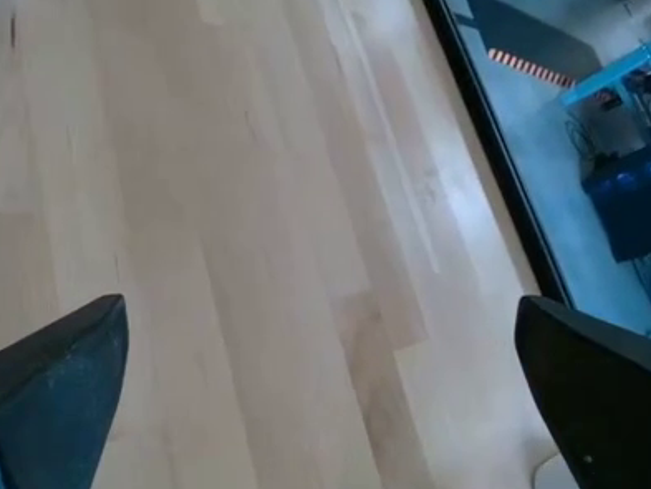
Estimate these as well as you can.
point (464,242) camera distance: 53.0 cm
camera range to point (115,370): 9.4 cm
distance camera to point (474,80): 63.6 cm
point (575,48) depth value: 375.8 cm
